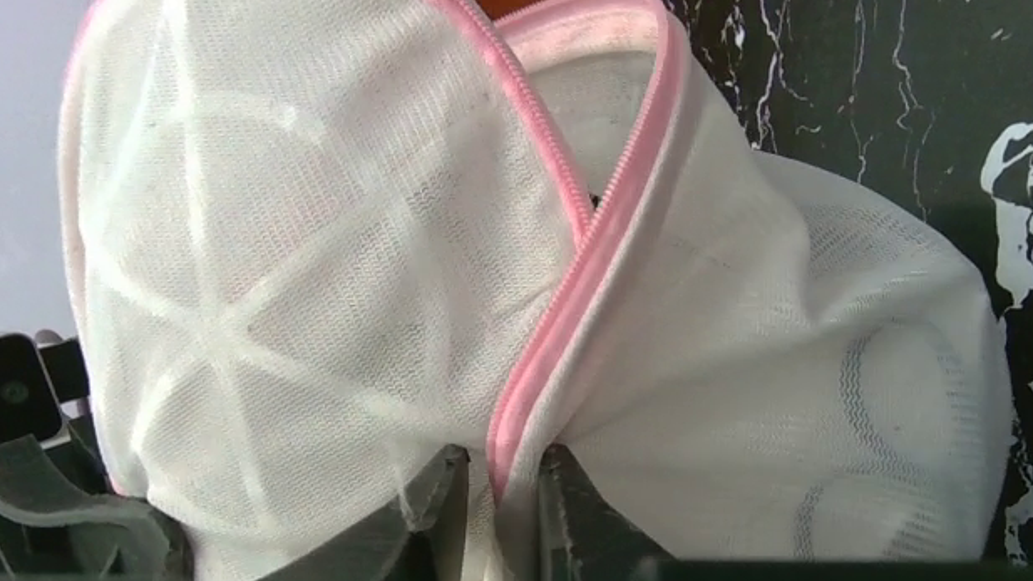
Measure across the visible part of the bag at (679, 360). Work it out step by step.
Actual span ≈ 21.6 cm
Endpoints: (87, 360), (1005, 360)
Apparent span = 1005 − 87 = 918 px
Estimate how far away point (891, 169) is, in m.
0.243
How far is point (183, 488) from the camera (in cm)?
15.6
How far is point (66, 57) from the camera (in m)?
0.606
